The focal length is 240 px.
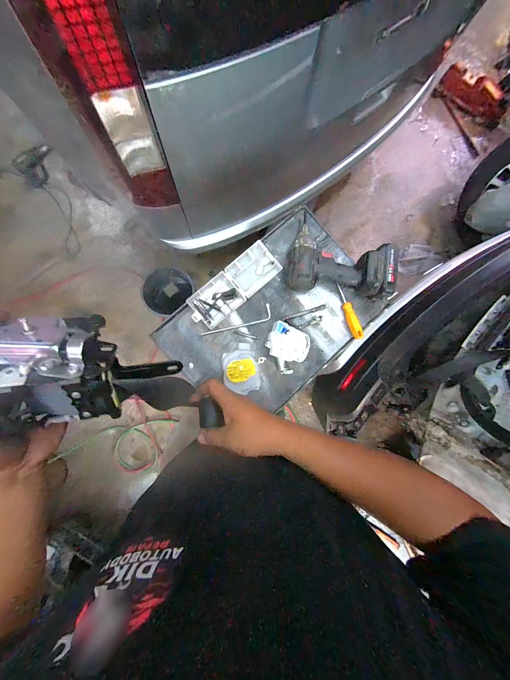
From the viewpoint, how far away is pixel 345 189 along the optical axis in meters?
1.49

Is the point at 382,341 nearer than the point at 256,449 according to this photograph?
No

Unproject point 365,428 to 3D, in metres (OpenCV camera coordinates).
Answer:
(0.710, 0.570, 1.522)

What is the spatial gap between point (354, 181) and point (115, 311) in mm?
1683

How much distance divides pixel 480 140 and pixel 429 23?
4.222 feet

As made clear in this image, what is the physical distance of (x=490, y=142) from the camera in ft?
4.95

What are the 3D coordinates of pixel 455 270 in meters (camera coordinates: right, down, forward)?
(0.819, -0.283, 0.968)

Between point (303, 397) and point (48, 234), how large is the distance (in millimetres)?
1790

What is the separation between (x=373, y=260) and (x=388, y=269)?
35 mm

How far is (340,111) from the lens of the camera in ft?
2.85

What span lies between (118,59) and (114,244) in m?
1.15

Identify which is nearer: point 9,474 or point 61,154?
point 9,474

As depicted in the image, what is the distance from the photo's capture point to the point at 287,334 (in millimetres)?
515

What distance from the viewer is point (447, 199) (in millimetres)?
1472

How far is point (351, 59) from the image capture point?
75.8 cm

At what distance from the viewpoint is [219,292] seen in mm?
543

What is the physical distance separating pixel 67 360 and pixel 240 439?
21.9 cm

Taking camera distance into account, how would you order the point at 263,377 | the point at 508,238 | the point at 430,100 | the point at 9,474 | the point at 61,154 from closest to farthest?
the point at 9,474 → the point at 263,377 → the point at 508,238 → the point at 61,154 → the point at 430,100

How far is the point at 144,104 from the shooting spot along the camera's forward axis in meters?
0.48

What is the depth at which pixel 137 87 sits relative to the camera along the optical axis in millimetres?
452

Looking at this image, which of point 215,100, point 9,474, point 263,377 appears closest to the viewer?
point 9,474

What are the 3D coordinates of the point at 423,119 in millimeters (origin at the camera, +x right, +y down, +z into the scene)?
(1099, -1437, 1545)
